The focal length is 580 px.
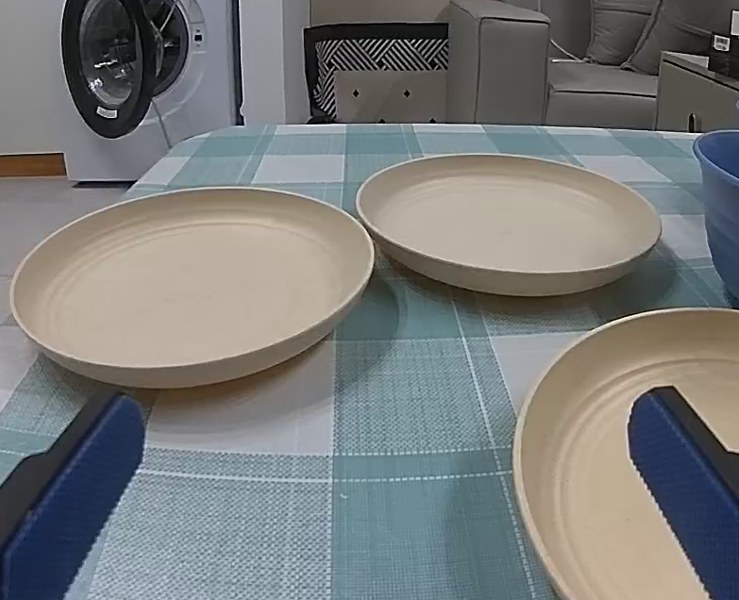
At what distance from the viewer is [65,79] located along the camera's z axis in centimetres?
153.6

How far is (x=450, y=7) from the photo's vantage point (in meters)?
1.778

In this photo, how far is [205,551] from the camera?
174 millimetres

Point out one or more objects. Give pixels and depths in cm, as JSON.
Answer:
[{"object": "washing machine", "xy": [151, 48], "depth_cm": 128.4}, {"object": "sofa", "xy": [675, 20], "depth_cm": 138.9}]

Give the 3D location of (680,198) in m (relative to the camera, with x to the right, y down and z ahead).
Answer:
(0.266, -0.080, 0.439)

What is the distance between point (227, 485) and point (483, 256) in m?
0.218

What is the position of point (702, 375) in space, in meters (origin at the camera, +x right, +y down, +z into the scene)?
(0.149, 0.038, 0.230)

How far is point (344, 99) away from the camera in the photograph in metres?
2.096

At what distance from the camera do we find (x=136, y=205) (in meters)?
0.358

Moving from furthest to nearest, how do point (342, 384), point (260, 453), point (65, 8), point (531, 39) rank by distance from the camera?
point (65, 8), point (531, 39), point (342, 384), point (260, 453)

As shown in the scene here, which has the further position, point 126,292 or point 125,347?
point 126,292

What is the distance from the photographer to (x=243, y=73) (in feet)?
5.146

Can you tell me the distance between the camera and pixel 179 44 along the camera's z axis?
4.858 ft

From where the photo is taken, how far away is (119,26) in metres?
1.383

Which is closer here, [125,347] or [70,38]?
[125,347]

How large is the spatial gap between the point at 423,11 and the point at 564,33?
0.527m

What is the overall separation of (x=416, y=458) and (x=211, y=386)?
0.311 feet

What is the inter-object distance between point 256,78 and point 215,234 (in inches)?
54.36
